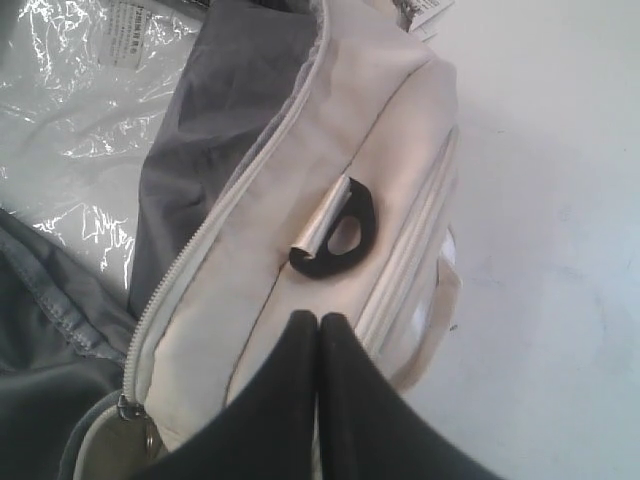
Query: whether the point at <617, 249> is farther from the viewer than the bag seen at <400, 140>
(yes/no)
Result: Yes.
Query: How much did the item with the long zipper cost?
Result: Can't tell from the photo
Query: Which has more distance from the camera: the point at <441, 144> or the point at <479, 166>?
Result: The point at <479, 166>.
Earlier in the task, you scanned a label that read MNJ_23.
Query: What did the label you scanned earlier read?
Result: MNJ_23
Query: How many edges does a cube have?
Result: A cube has twelve edges.
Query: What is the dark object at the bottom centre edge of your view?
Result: Your gripper
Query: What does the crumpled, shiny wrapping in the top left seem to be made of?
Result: Clear plastic
